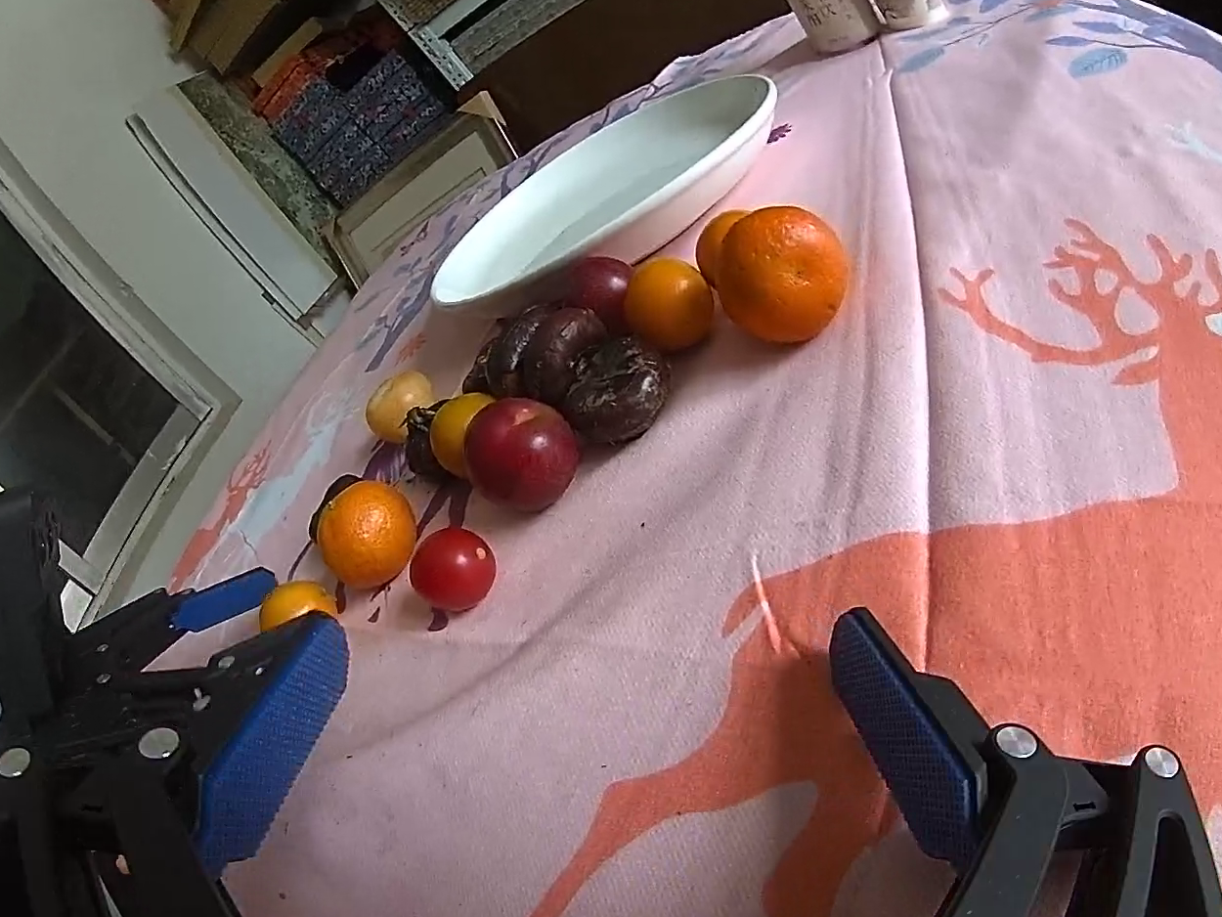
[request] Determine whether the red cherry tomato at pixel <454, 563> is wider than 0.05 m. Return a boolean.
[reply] false
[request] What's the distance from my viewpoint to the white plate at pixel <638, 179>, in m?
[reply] 0.389 m
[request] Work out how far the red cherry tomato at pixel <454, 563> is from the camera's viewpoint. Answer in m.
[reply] 0.194 m
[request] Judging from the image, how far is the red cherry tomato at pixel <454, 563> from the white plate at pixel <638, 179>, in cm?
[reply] 30.7 cm
